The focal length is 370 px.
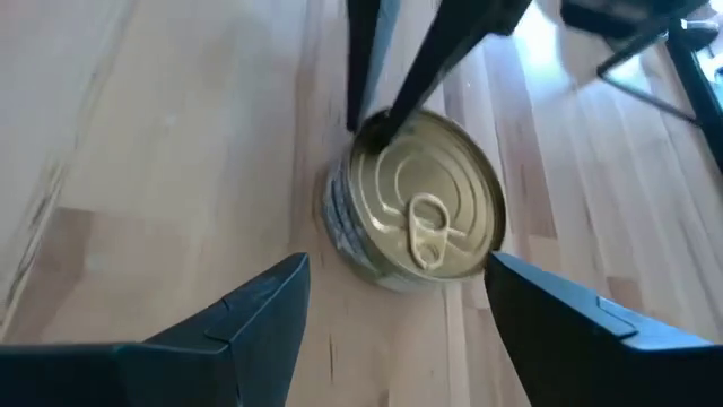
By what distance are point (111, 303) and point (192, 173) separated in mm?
55

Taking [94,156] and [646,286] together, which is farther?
[646,286]

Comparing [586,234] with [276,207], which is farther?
[586,234]

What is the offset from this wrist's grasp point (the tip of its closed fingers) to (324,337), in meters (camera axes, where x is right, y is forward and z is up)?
(-0.029, 0.042, -0.036)

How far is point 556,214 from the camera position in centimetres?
25.4

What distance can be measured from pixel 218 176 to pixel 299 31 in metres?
0.102

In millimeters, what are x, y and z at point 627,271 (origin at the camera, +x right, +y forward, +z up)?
(190, 270, -49)

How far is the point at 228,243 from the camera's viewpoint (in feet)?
0.481

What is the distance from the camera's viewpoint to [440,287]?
0.186 meters

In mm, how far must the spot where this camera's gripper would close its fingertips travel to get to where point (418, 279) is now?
49

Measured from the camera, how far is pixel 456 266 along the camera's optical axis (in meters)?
0.160

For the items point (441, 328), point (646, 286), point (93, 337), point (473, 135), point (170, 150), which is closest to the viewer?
point (93, 337)

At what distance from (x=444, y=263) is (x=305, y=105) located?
104mm

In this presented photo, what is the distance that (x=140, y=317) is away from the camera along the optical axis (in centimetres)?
12.4

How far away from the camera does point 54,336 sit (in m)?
0.113

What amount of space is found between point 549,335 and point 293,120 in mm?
147

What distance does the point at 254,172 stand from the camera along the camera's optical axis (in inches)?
6.39

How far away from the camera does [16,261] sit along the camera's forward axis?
0.115 m

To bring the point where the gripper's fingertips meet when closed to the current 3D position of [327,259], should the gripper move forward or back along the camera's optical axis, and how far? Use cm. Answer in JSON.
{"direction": "forward", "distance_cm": 5.4}

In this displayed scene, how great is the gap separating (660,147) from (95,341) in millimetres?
480

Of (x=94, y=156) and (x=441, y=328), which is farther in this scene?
(x=441, y=328)

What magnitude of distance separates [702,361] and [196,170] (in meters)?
0.158

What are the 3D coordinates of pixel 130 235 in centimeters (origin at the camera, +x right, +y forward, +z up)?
(-8.6, 13.2, -1.1)

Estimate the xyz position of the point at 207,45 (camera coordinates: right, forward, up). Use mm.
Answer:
(-77, 174, 76)

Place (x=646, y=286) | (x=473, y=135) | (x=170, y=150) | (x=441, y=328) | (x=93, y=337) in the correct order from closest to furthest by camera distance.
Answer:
(x=93, y=337), (x=170, y=150), (x=441, y=328), (x=473, y=135), (x=646, y=286)

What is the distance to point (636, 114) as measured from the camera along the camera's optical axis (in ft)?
1.248

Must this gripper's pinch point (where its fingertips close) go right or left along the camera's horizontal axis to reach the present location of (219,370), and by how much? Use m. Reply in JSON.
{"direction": "left", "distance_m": 0.033}
